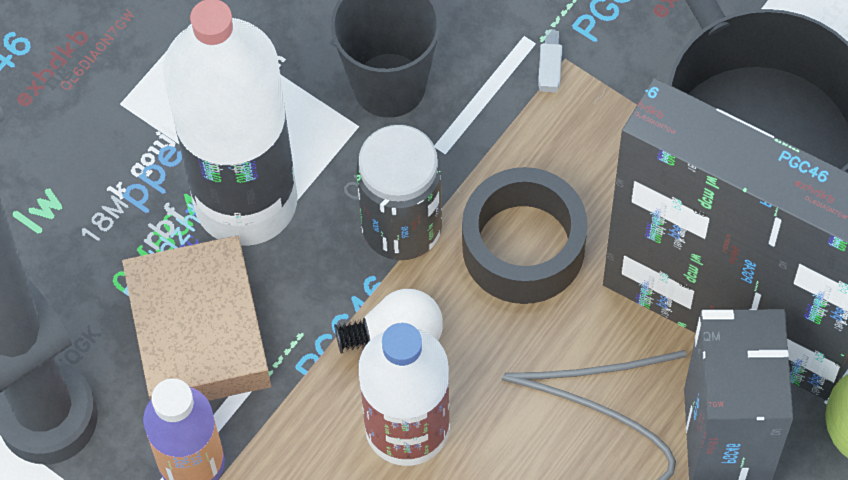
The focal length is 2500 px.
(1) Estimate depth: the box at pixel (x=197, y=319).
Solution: Approx. 6.6 feet.
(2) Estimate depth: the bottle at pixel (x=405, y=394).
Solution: Approx. 6.2 feet.
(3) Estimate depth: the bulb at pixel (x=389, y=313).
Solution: Approx. 6.6 feet.
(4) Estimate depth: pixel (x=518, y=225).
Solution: Approx. 6.9 feet.
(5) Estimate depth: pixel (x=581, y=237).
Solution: Approx. 6.7 feet.
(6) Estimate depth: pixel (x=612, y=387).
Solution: Approx. 6.7 feet.
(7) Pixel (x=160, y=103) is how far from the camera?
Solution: Approx. 7.1 feet.
